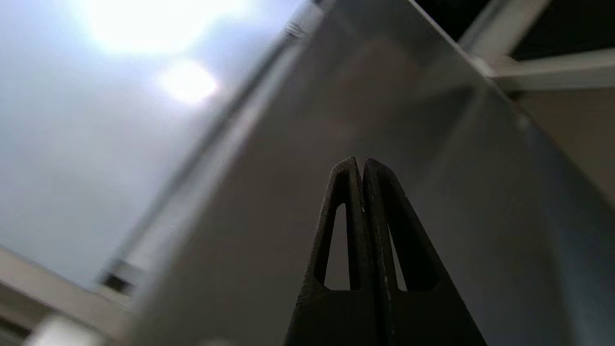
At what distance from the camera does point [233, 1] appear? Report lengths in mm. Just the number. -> 542
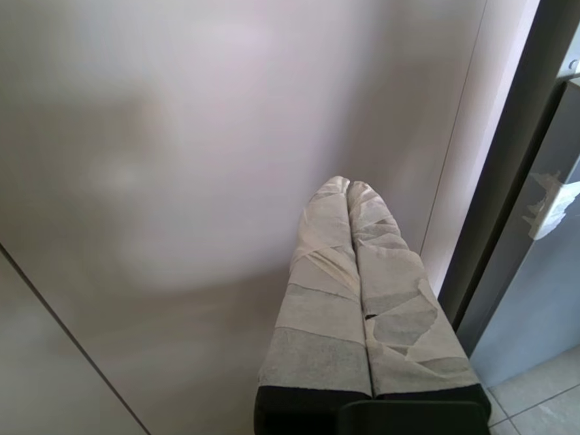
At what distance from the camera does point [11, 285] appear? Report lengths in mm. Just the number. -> 392
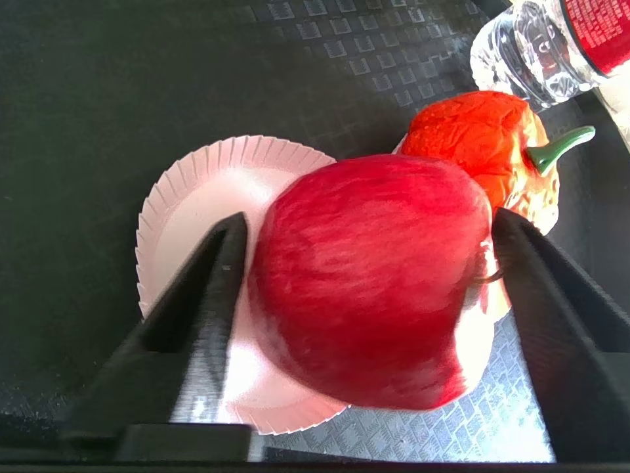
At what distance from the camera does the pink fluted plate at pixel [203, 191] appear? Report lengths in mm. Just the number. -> 153
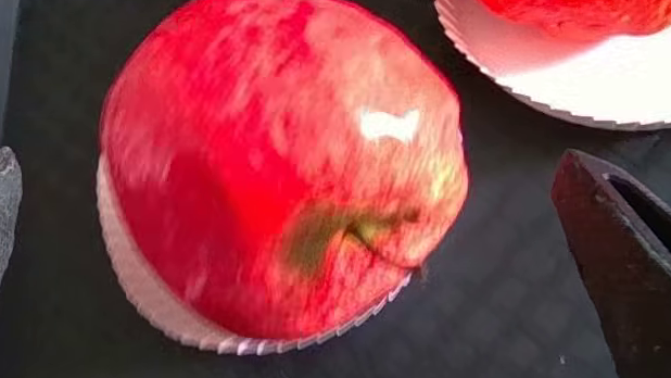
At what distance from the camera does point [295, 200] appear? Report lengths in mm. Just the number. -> 134
